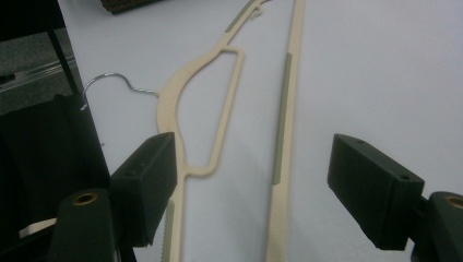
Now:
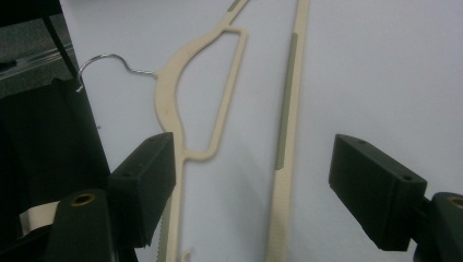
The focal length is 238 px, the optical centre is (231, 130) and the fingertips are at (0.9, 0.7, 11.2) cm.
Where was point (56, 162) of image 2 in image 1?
[57, 178]
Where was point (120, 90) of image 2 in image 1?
[123, 108]
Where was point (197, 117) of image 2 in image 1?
[197, 134]
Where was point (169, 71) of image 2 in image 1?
[170, 89]
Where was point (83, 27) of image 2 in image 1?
[86, 47]
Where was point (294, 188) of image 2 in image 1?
[290, 202]
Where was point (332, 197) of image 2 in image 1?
[327, 209]
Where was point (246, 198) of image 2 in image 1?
[245, 213]
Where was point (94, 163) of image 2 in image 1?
[96, 178]
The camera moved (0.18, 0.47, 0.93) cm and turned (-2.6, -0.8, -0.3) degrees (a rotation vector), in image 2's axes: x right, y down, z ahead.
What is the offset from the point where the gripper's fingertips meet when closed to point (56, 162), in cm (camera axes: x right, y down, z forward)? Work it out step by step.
Same point in image 1: (57, 178)
Lens distortion: small
With the camera's turn undone = (57, 178) rotated by (2.6, 0.8, 0.3) degrees = (63, 166)
Shift in x = 63 − 56 = 7 px, too small to triangulate
Depth by eye ≈ 26.3 cm
Right of the camera ≈ -19.5 cm
Down from the camera ≈ 3.5 cm
From the fingertips = (right, down, depth) − fingertips = (-19.5, 3.5, 26.3) − (0.9, 0.7, 11.2) = (-20.4, 2.8, 15.1) cm
Between the fingers? no
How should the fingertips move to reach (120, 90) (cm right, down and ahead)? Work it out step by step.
Same point in image 1: (123, 108)
Lens distortion: small
With the camera's turn undone = (123, 108) rotated by (2.6, 0.8, 0.3) degrees = (127, 97)
Shift in x = 127 − 120 = 7 px, too small to triangulate
Depth by eye ≈ 22.0 cm
Right of the camera = (x − centre x) × depth / focal length = (120 − 231) × 22.0 / 238 = -10.3 cm
Down from the camera = (y − centre y) × depth / focal length = (90 − 130) × 22.0 / 238 = -3.7 cm
From the fingertips = (right, down, depth) − fingertips = (-10.3, -3.7, 22.0) − (0.9, 0.7, 11.2) = (-11.2, -4.4, 10.8) cm
Between the fingers? no
